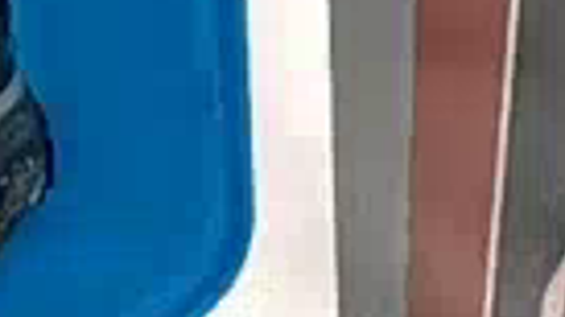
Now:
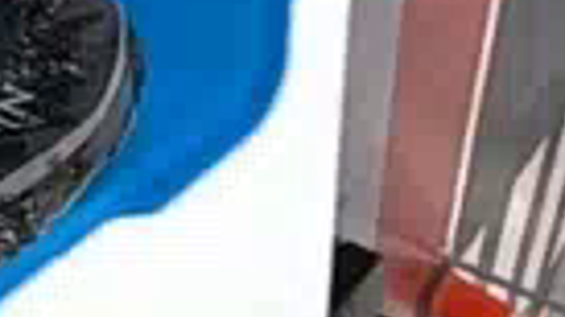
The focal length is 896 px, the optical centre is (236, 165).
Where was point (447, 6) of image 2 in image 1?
[457, 121]
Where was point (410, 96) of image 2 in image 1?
[428, 213]
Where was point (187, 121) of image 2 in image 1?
[153, 290]
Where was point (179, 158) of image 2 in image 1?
out of view
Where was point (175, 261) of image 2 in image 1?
out of view
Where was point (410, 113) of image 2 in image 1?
[429, 230]
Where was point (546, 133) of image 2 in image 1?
out of view
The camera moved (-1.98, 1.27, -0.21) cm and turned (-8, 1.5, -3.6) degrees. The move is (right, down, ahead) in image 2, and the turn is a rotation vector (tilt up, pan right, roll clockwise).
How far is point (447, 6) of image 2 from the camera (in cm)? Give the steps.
Match in image 1: (457, 121)
Lens distortion: small
Without the rotation = (457, 121) rotated by (8, -1.5, 3.6) degrees = (442, 8)
Shift in x = 442 - 447 = -5 px, too small to triangulate
Depth: about 305.5 cm
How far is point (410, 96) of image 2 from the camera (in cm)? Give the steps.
Match in image 1: (428, 213)
Lens distortion: small
Without the rotation = (428, 213) rotated by (8, -1.5, 3.6) degrees = (404, 99)
Shift in x = 404 - 410 = -6 px, too small to triangulate
Depth: about 305.0 cm
